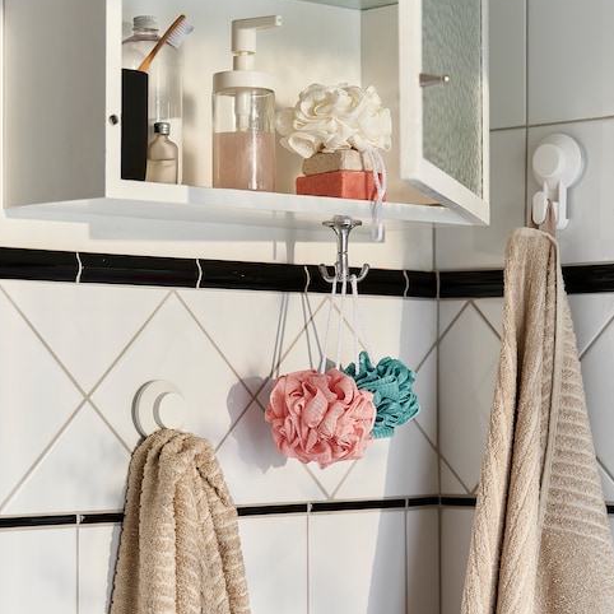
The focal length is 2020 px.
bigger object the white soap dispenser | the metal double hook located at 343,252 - the white soap dispenser
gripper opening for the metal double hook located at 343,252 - 0.05 m
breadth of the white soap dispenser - 0.06 m
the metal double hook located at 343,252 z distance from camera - 2.24 m
